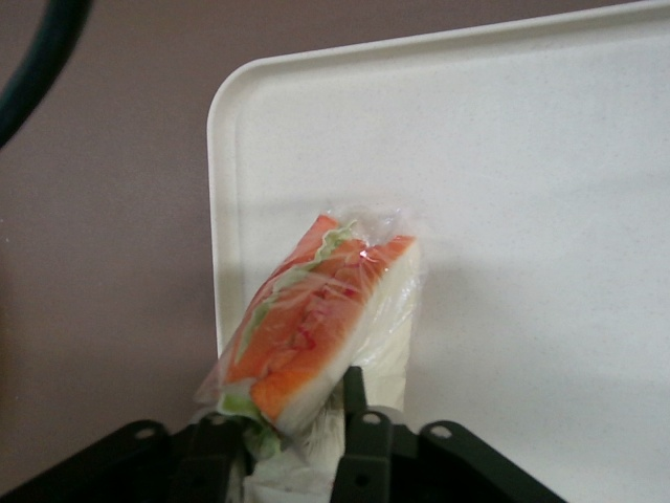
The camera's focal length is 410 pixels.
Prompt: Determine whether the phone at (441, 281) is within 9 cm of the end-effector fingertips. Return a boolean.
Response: not in view

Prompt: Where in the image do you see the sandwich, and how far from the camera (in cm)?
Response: (313, 325), 13 cm

